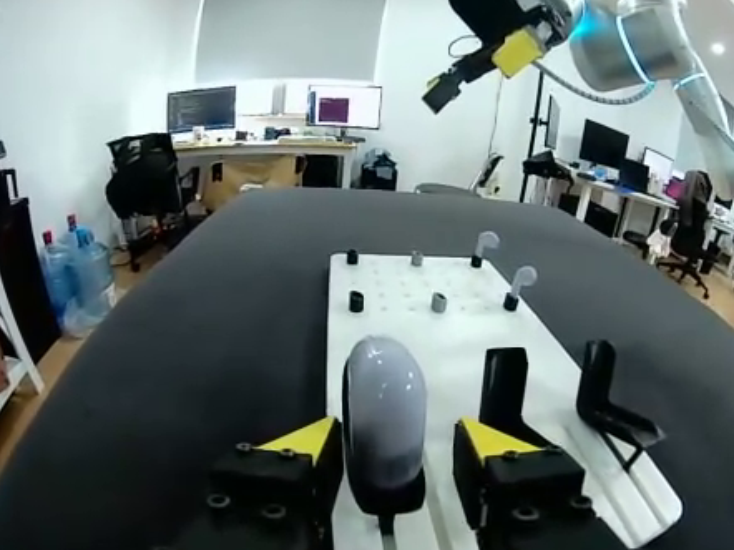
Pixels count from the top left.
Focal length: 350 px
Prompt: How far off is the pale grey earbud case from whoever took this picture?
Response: About 9.7 centimeters from the camera.

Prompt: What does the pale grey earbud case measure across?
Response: 2.5 centimeters wide.

